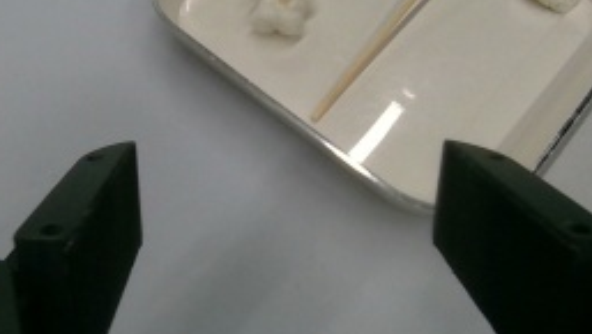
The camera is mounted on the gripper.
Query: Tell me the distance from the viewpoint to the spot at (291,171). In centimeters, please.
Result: It's roughly 16.9 cm from the lens.
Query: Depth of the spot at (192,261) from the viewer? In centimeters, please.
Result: Roughly 15.1 cm from the viewpoint.
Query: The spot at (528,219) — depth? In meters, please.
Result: Roughly 0.079 m from the viewpoint.
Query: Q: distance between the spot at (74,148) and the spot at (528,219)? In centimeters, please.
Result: Estimated: 14.1 cm.
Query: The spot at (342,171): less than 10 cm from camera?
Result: no
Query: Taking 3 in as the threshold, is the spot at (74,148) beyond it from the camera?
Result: yes
